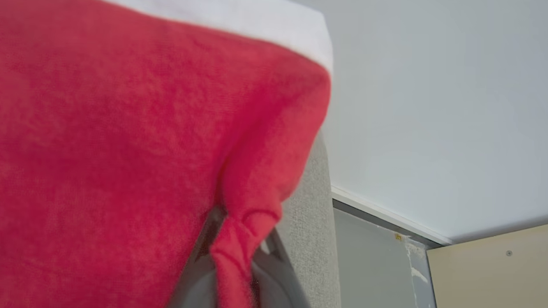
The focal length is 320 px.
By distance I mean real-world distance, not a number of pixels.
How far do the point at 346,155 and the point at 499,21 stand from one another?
26.6cm

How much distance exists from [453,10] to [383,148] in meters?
0.23

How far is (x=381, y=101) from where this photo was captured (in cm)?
46.9

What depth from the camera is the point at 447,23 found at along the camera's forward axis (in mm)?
380

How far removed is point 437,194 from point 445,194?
0.01 metres

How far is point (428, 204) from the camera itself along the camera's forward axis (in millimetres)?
670

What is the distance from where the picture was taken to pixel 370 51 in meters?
0.41

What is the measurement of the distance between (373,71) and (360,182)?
0.849ft

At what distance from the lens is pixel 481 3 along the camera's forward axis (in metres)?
0.36

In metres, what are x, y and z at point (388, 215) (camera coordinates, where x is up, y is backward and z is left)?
(-0.141, -0.711, -0.260)

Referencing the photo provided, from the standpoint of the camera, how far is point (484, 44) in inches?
15.53

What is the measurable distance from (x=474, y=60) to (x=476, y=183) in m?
0.29

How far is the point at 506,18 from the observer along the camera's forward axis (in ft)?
1.21

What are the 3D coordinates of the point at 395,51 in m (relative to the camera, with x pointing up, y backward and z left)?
(0.121, -0.407, -0.146)

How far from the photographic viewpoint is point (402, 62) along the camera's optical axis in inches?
16.52

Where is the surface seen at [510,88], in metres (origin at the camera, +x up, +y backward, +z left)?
(0.084, -0.441, -0.310)

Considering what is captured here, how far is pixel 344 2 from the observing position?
1.195 ft
